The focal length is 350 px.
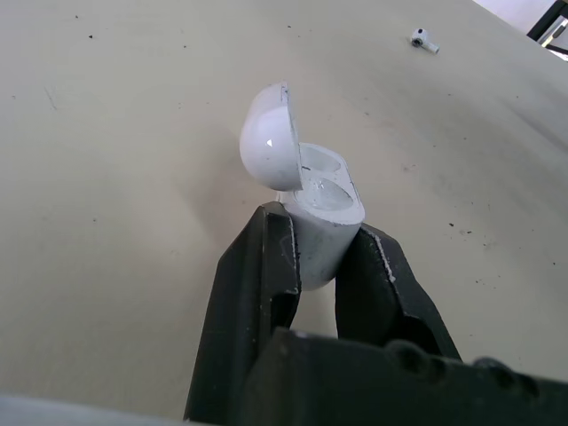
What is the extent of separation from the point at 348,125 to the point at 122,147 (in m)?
0.112

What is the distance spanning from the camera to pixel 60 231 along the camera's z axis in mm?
101

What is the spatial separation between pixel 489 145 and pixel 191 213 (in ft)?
0.681

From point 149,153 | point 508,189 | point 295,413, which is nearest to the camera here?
point 295,413

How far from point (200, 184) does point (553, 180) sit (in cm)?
23.5

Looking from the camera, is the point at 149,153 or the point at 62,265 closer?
the point at 62,265

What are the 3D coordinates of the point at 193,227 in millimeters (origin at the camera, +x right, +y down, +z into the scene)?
(-30, 5, 115)

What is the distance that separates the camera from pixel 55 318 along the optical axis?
86 mm

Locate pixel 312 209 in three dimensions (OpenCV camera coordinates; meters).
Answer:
(0.007, -0.001, 0.081)

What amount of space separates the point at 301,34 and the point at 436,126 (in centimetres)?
11.2

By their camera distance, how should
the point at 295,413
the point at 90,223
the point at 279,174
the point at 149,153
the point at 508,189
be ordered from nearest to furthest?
the point at 295,413, the point at 279,174, the point at 90,223, the point at 149,153, the point at 508,189

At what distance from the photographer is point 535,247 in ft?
0.567

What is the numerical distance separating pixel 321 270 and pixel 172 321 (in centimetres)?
4.3

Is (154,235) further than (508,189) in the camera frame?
No

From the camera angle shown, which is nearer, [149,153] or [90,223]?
[90,223]

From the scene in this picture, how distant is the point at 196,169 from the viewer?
13.2cm

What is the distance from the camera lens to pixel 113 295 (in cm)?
9.3

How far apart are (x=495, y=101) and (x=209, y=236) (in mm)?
287

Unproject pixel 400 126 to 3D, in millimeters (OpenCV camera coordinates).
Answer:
(68, -51, 204)

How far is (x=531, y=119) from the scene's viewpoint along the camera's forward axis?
29.4cm

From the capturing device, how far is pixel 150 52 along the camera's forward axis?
0.172 metres

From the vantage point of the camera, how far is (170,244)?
0.109m

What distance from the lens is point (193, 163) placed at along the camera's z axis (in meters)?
0.133
